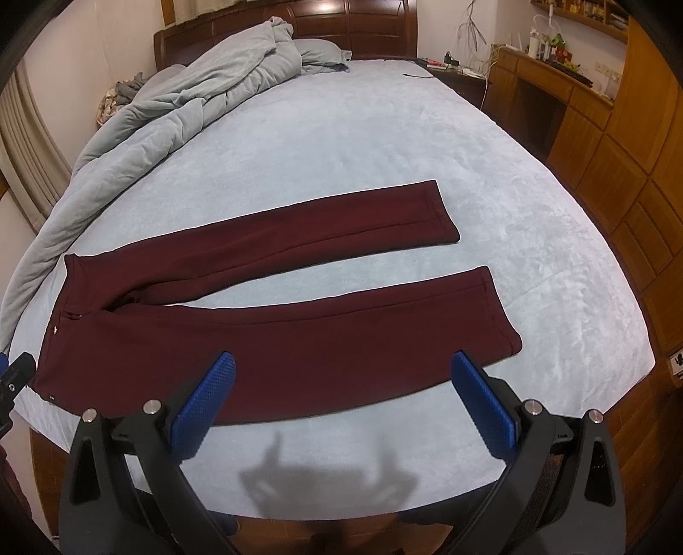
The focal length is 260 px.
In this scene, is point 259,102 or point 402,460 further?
point 259,102

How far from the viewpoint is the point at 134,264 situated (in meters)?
0.378

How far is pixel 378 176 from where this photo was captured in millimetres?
470

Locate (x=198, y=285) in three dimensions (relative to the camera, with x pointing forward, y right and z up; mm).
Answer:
(349, -214, -7)

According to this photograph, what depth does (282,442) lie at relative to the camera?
0.236 metres

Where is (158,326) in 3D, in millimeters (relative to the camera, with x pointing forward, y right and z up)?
(305, -263, -65)

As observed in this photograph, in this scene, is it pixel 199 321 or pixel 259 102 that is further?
pixel 259 102

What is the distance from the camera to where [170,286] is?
1.128 ft

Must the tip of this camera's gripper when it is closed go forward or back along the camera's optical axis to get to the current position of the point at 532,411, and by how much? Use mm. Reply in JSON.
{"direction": "back", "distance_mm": 68}

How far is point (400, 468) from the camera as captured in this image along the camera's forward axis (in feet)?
0.698

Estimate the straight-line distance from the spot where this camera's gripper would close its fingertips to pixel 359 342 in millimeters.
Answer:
161

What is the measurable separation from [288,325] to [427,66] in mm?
1720

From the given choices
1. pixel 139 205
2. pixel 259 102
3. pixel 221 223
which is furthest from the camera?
pixel 259 102

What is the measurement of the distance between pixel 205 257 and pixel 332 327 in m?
0.234

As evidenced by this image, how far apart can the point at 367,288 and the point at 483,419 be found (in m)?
0.260

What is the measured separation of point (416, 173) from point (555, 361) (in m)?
0.408

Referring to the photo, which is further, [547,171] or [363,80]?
[363,80]

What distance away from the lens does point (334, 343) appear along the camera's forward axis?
288mm

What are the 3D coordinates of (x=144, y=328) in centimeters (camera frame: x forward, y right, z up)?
(30.0, -29.1, -6.9)

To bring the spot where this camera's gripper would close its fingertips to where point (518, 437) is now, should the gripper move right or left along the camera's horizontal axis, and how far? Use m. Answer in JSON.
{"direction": "right", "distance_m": 0.053}

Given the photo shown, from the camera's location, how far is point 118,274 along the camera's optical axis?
362mm

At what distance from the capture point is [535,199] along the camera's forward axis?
41.4 cm

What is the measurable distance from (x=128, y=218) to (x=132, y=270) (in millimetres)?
232

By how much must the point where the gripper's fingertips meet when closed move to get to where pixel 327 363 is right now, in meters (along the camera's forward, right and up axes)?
(0.145, -0.018, -0.053)

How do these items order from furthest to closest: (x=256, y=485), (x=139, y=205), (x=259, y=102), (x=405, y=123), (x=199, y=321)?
(x=259, y=102) > (x=405, y=123) > (x=139, y=205) > (x=199, y=321) > (x=256, y=485)

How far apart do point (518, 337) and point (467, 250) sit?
148 mm

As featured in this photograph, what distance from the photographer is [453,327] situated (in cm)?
28.6
